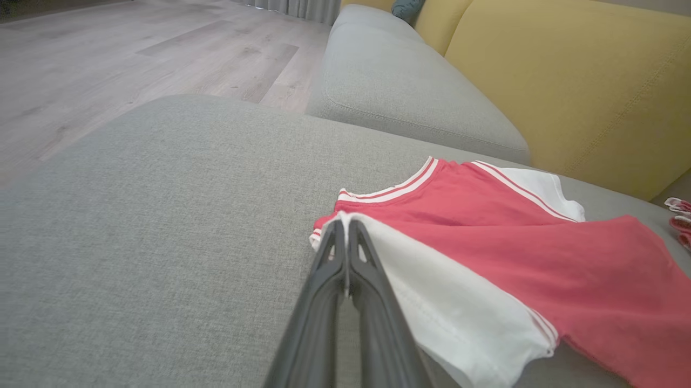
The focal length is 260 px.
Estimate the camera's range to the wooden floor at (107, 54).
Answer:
49.2 in
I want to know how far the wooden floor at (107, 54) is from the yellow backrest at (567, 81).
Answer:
74.9 in
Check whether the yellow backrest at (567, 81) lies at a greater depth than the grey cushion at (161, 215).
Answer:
Yes
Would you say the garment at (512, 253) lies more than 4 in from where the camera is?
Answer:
Yes
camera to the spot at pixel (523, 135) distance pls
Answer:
29.1 in
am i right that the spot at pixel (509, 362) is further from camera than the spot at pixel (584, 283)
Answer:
No
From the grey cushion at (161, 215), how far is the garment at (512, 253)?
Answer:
11.2 in
